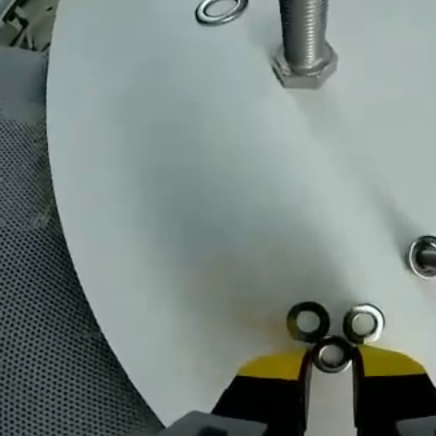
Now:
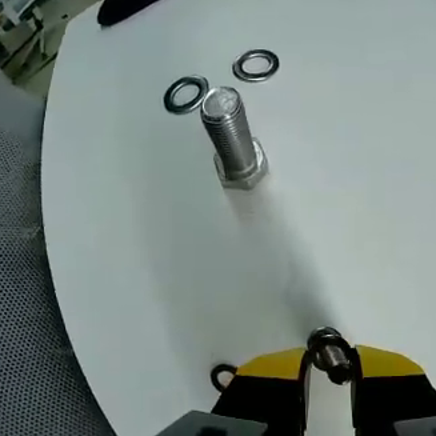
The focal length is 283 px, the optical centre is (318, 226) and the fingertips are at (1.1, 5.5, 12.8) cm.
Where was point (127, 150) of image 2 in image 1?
[153, 71]
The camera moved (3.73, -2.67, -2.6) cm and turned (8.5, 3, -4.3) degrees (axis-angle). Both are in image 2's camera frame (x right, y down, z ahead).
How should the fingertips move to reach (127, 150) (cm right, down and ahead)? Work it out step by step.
Same point in image 1: (153, 71)
Lens distortion: too large to triangulate
Depth by eye ~ 16.4 cm
Right of the camera ~ -13.8 cm
Down from the camera ~ -5.5 cm
Offset = (right, down, depth) - fingertips = (-13.8, -5.5, 16.4) - (1.1, 5.5, 12.8) = (-14.9, -11.0, 3.6) cm
Is that point where the fingertips would close? no
